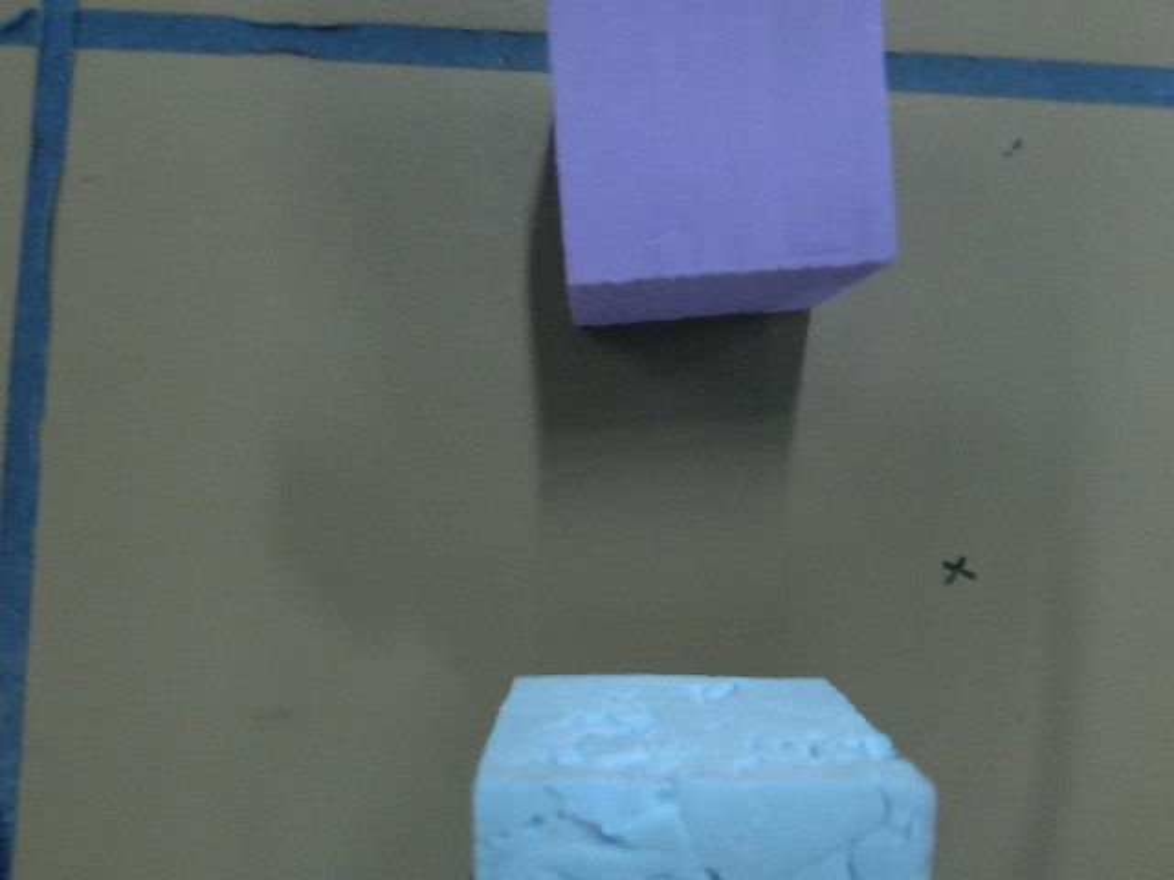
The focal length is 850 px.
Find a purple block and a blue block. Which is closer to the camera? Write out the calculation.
Purple block: at (721, 145), depth ≈ 15.1 cm
Blue block: at (703, 780), depth ≈ 11.1 cm
Compare the depths: 11.1 < 15.1
Closer to the camera: blue block
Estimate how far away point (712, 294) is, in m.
0.175
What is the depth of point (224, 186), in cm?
21.1
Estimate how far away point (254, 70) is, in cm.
21.1
